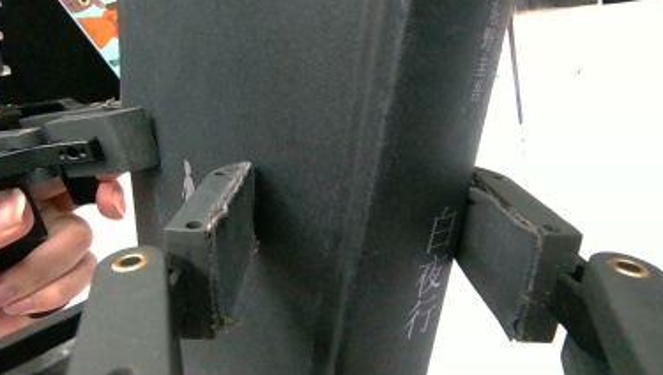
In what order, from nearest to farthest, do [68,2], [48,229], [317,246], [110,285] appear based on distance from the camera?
[110,285], [317,246], [48,229], [68,2]

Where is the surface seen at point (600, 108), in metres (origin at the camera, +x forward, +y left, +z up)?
(0.265, -0.184, 0.054)

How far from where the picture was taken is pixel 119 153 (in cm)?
15.3

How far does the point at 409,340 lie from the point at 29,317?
8.59 inches

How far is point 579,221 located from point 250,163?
0.191m

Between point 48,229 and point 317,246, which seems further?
point 48,229

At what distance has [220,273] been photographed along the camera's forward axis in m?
0.075

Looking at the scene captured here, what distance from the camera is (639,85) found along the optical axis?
26.6cm

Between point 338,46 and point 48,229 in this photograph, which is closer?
point 338,46

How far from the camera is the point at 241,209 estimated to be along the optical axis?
0.087 metres

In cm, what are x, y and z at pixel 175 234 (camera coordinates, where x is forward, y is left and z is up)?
(7.0, 2.9, -0.9)

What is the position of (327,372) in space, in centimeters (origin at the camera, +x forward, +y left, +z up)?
(8.6, 0.1, -4.1)

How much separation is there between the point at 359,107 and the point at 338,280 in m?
0.035

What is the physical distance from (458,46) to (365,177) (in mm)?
29

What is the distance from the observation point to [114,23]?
283 millimetres

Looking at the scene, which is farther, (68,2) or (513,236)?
(68,2)

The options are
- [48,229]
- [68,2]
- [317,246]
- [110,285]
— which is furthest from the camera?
[68,2]

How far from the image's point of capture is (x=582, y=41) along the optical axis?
11.71 inches

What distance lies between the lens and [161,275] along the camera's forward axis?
0.210 feet

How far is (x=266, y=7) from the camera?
0.278 feet

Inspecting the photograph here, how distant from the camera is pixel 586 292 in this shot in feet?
0.220

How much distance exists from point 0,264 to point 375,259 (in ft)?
0.682

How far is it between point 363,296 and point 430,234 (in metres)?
0.020
